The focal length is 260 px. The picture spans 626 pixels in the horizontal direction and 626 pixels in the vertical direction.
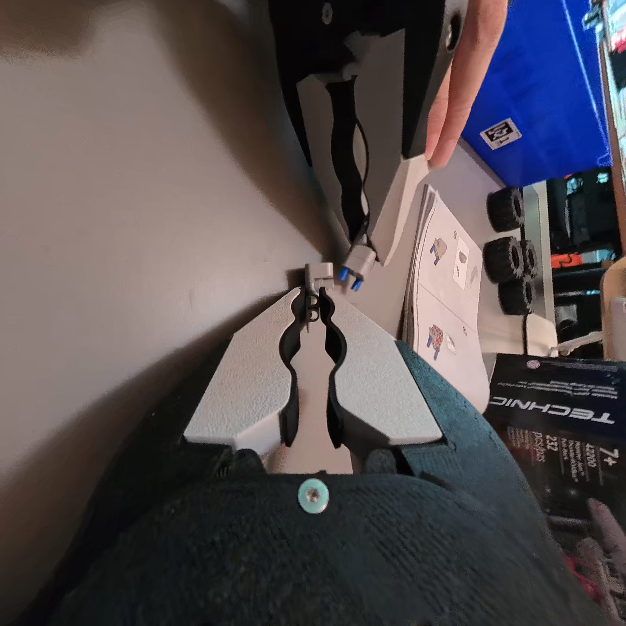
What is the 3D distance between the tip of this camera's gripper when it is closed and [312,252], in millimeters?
26

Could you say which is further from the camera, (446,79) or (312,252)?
(312,252)

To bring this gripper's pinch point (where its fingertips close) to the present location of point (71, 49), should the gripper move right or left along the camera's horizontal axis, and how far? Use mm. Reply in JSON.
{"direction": "left", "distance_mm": 93}

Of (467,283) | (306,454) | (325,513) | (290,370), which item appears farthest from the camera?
(467,283)

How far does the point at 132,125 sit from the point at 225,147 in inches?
1.58

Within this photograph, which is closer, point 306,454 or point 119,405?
point 119,405

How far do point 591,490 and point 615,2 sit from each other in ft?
18.51

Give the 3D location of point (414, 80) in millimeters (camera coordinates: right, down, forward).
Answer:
(37, -85, 97)

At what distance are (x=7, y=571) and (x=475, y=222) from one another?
0.42 metres

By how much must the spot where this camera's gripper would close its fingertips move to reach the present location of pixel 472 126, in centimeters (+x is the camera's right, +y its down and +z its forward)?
(18.3, -19.8, 14.7)

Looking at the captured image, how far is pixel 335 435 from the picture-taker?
77 mm

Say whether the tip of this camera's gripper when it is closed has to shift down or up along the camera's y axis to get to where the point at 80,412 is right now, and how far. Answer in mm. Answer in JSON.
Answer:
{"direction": "down", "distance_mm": 50}

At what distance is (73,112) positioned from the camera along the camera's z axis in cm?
10.0

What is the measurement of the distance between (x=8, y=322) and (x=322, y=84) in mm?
158

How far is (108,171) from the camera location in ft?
0.35

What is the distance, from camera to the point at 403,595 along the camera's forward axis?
39 mm

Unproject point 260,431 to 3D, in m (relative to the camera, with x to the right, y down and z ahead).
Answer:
(-0.013, 0.030, 0.066)

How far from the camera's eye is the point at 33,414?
3.44 inches

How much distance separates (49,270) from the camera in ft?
0.30

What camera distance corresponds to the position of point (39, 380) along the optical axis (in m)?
0.09

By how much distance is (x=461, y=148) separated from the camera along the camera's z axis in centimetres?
31.5

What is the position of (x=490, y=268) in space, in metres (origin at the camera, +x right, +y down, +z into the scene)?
(0.219, -0.055, 0.324)

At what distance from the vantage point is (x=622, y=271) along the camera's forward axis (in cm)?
31.2

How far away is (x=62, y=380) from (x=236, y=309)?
6.9cm

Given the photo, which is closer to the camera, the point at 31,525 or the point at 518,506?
the point at 518,506

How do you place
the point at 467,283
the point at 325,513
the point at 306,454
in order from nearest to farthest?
the point at 325,513 → the point at 306,454 → the point at 467,283
